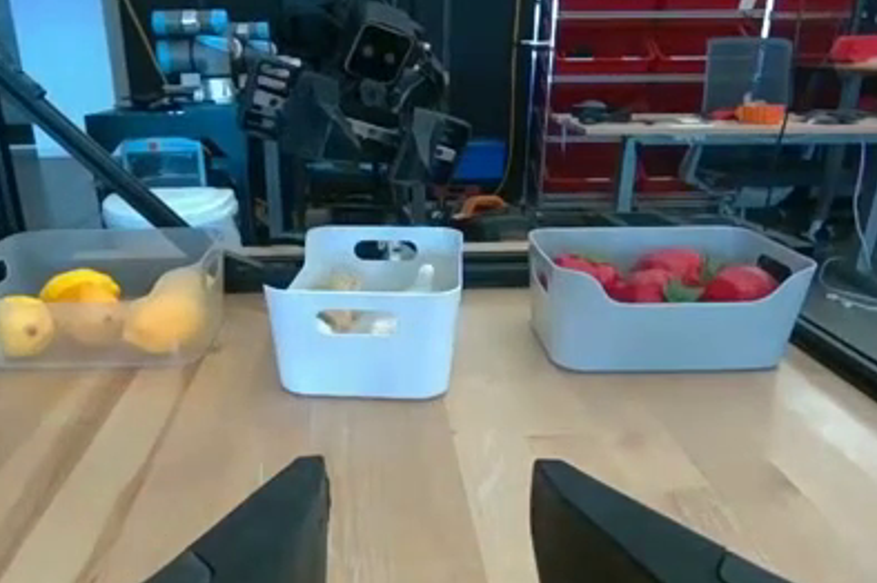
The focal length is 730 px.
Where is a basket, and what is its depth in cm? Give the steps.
Position in the image: (377, 361)
Edges: (270, 313), (457, 313)
Size in pixels = 457 − 270 = 187 px
True size ≈ 12.7 cm
Depth = focal length × true size / size in pixels = 730 × 12.7 / 187 = 49.6 cm
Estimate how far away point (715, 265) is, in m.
0.64
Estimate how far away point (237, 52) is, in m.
2.60
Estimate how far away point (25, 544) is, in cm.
37.2
